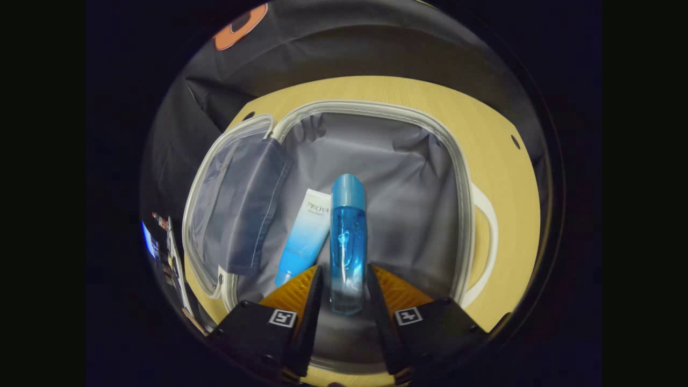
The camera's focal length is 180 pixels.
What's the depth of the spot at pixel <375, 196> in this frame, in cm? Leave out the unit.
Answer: 21.5
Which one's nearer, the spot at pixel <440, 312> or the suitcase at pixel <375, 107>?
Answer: spot at pixel <440, 312>
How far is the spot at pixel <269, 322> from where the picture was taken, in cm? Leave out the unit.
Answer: 6.1
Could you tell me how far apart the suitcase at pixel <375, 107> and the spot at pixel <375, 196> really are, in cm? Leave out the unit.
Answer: 13.0
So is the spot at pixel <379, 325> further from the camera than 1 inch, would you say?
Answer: yes
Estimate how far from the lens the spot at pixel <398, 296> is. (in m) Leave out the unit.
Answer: 0.089
